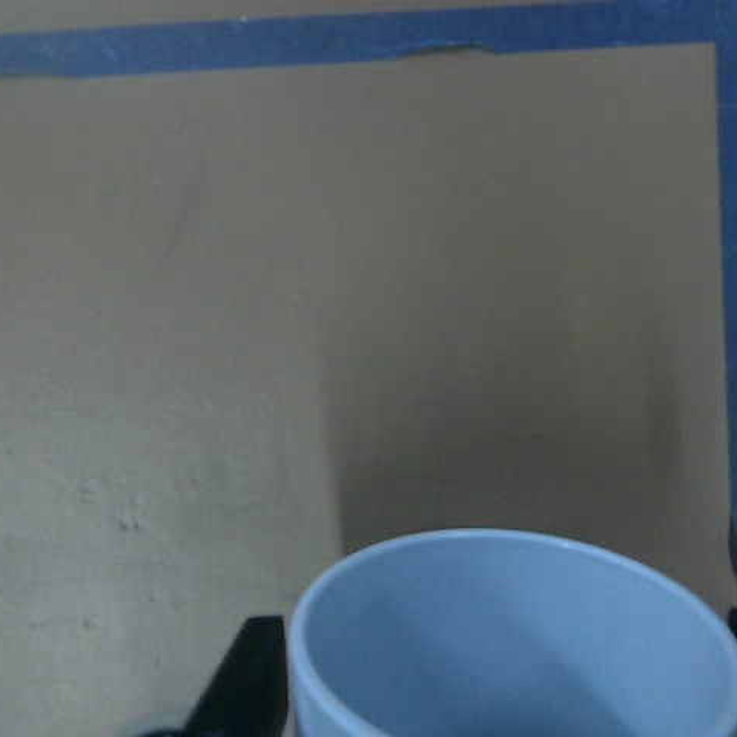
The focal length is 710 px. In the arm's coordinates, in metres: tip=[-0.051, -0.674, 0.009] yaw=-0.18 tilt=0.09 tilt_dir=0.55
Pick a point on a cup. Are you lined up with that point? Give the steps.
Cup: pixel (450, 633)
Spot straight below the gripper: (501, 627)
Gap right in the image ~ -0.012 m
Gap up in the image ~ 0.002 m
Image right, in the arm's axes = (cos(yaw), sin(yaw)) = (cos(-0.18), sin(-0.18)) = (0.984, -0.179)
Image up, in the arm's axes = (-sin(yaw), cos(yaw)) = (0.179, 0.984)
Move = gap right * image right + gap up * image up = -0.012 * (0.984, -0.179) + 0.002 * (0.179, 0.984) = (-0.011, 0.004) m
New position = tip + move = (-0.051, -0.674) + (-0.011, 0.004) = (-0.062, -0.670) m
Length of the move = sqrt((-0.011)**2 + 0.004**2) = 0.012 m
Lined up (within 0.02 m)? 0.012 < 0.02, so yes
